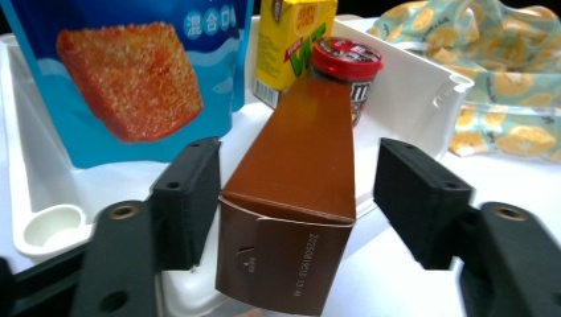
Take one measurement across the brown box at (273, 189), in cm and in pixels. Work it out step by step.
Real size ≈ 4.0 cm
Opposite edges: (226, 187), (354, 194)
Size in the image = √((354 - 226)² + (194 - 187)²) = 128 px
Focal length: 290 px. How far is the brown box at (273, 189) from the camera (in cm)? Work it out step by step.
Distance = focal length · real size / size in the image = 290 · 4.0 / 128 = 9.1 cm
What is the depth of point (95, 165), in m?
0.216
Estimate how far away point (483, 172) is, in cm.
28.0
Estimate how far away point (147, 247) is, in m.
0.059
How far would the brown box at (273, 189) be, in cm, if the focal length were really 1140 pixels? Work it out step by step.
Distance = focal length · real size / size in the image = 1140 · 4.0 / 128 = 35.6 cm
